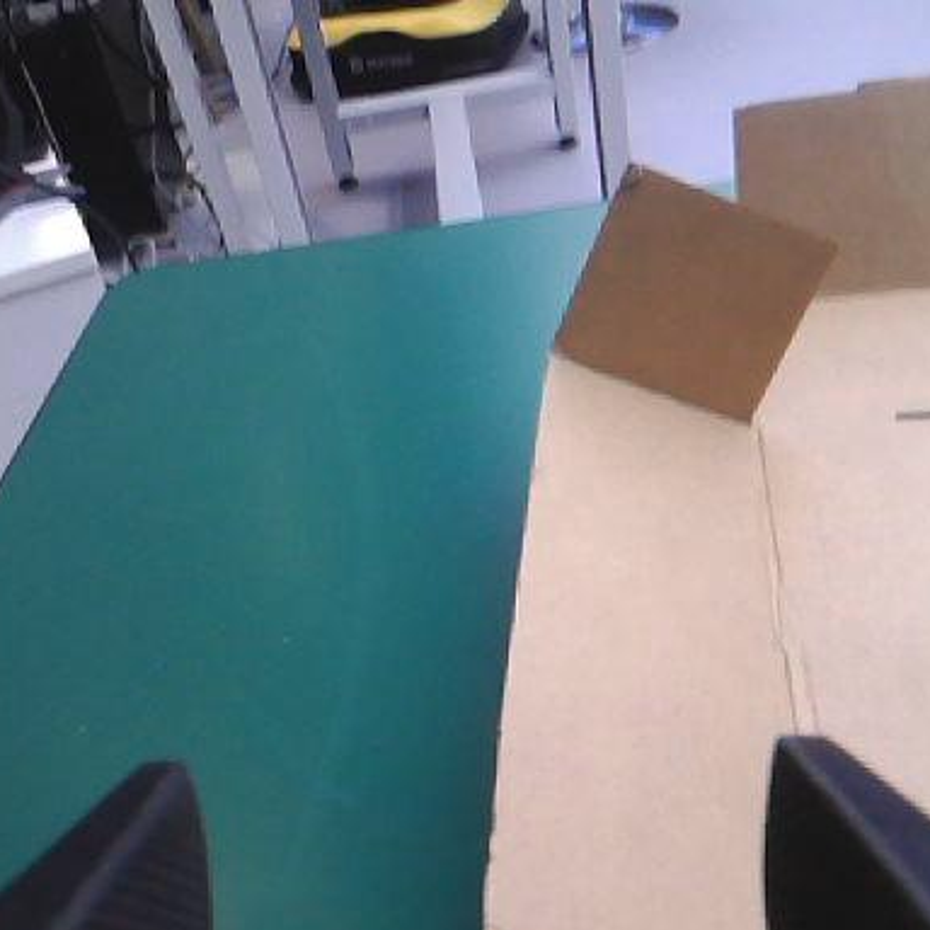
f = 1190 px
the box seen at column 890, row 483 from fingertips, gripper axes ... 170 mm to the right, 83 mm down and 351 mm forward
